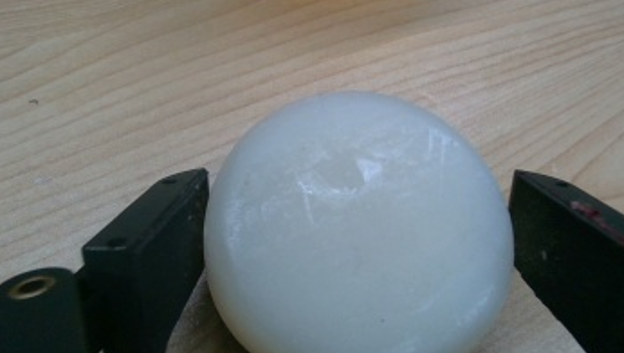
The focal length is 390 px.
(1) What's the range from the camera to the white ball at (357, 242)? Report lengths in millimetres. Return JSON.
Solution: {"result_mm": 73}
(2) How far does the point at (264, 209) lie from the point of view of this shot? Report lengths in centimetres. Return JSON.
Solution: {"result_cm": 7.6}
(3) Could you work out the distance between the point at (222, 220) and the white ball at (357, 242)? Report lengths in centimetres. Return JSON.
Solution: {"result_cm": 2.7}
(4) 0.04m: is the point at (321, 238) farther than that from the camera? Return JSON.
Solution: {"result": true}
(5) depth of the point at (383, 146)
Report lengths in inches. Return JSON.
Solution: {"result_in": 3.1}
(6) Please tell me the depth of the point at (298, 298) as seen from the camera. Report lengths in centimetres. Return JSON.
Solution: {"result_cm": 7.1}
